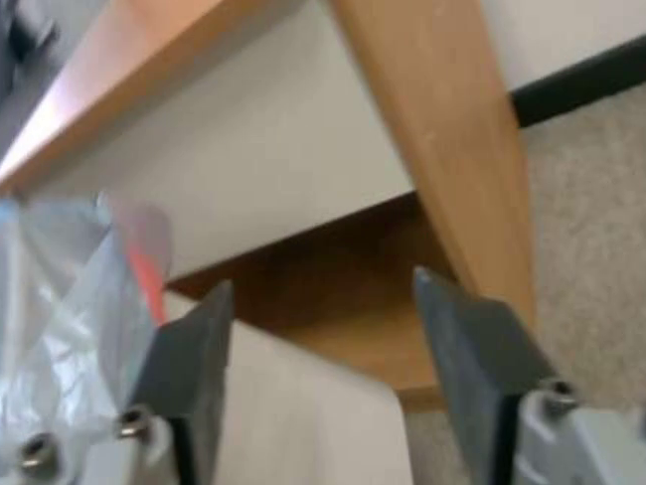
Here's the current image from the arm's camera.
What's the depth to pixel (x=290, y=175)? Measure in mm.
394 millimeters
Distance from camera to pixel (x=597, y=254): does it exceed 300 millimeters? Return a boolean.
true
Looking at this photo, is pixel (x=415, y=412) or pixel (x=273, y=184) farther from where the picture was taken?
pixel (x=415, y=412)
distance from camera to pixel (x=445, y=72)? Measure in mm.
444 millimeters
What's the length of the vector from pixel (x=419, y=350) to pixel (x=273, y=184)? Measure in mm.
265 millimeters
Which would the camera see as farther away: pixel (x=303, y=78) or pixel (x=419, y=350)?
pixel (x=419, y=350)
